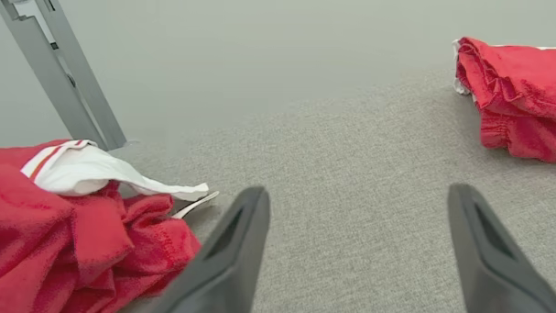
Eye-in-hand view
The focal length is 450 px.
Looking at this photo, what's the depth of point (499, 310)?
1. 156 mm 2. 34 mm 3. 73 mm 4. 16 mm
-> 3
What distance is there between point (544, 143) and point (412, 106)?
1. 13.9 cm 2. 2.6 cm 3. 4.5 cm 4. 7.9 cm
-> 1
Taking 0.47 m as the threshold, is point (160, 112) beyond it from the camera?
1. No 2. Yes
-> 2
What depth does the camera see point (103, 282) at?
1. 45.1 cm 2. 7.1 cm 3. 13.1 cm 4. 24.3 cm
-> 4
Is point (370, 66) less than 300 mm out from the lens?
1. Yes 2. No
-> 2
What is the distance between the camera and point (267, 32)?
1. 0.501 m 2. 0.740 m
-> 2
